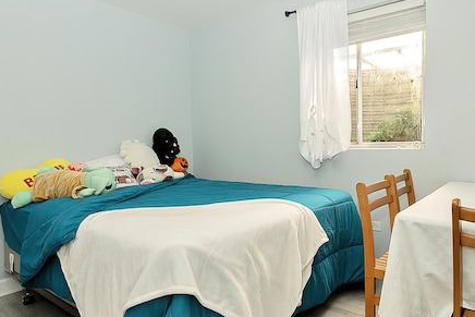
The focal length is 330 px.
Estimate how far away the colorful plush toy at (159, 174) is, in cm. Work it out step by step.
Endpoints: (136, 178), (181, 172)
Real span ≈ 38.9 cm
Apparent span = √((181 - 136)² + (178 - 172)²) = 45 px
Distance from the camera = focal length × real span / apparent span = 330 × 38.9 / 45 = 285.3 cm
